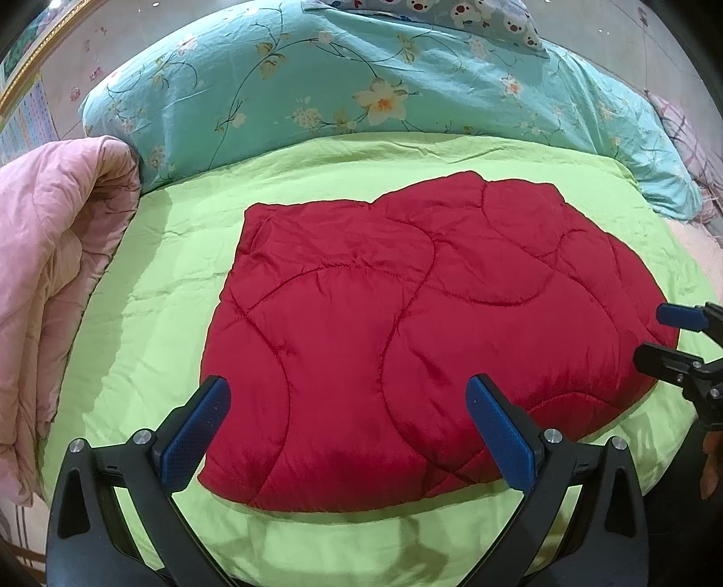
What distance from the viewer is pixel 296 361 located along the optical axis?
0.181 m

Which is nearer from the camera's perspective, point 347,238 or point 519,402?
point 519,402

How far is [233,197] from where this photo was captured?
1.526 ft

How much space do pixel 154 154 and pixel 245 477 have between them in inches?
24.92

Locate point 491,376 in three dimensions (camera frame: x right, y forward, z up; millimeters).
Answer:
(88, 151, -50)

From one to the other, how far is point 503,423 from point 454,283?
139mm

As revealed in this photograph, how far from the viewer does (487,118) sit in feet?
1.551

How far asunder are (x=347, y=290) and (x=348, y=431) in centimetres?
10.2

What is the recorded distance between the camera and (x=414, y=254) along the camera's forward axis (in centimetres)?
22.8

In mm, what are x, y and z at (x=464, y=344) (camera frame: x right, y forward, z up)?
(74, 165, -31)

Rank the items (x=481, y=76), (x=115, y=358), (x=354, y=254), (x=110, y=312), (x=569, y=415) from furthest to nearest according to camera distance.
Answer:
(x=481, y=76), (x=110, y=312), (x=115, y=358), (x=354, y=254), (x=569, y=415)

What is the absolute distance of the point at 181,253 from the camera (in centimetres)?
40.1

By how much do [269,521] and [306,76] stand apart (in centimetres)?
63.6

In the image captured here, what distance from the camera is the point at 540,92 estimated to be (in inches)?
16.96

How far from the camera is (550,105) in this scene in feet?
1.462

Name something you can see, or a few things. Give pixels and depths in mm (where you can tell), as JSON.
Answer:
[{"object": "rolled pink quilt", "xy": [45, 271]}, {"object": "red quilted garment", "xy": [407, 325], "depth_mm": 181}, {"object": "green bedsheet", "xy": [158, 289], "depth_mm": 358}]

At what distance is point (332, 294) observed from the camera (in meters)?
0.208

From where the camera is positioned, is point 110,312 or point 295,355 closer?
point 295,355
